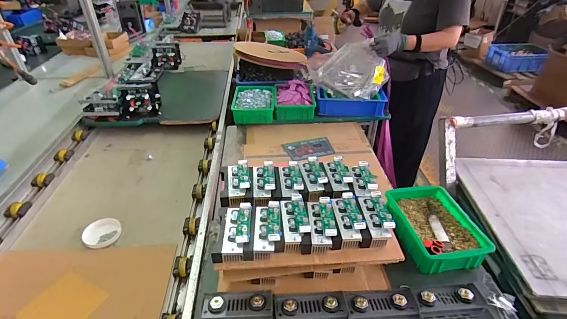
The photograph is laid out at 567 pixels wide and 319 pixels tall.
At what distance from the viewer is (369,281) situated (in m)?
0.76

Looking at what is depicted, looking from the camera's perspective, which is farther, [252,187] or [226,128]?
[226,128]

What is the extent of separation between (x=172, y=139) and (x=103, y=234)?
53.0cm

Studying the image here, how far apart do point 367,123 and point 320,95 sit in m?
0.25

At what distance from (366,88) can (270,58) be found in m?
0.55

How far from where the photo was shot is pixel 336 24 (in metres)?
1.50

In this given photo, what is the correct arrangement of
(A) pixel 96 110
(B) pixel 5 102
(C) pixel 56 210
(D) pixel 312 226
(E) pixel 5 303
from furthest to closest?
(B) pixel 5 102, (A) pixel 96 110, (C) pixel 56 210, (E) pixel 5 303, (D) pixel 312 226

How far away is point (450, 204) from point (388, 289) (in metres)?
0.34

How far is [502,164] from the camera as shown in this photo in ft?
4.03

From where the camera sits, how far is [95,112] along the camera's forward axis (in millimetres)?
1355

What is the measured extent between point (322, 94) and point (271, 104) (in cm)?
25.2

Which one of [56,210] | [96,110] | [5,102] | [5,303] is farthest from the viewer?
[5,102]

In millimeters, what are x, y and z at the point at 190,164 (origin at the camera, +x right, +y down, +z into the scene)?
(-346, 19, 1188)

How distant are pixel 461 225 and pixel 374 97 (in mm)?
728

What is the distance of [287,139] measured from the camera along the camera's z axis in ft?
4.40

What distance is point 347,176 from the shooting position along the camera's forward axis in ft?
2.72

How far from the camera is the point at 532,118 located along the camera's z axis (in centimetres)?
119.8

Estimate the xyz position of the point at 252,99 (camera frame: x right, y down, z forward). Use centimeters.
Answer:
(-13.8, -26.6, 141.2)

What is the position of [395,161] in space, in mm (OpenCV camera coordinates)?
(602, 12, 1719)

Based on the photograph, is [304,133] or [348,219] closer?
[348,219]

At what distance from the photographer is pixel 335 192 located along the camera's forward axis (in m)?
0.80

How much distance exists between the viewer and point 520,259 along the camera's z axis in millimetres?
868
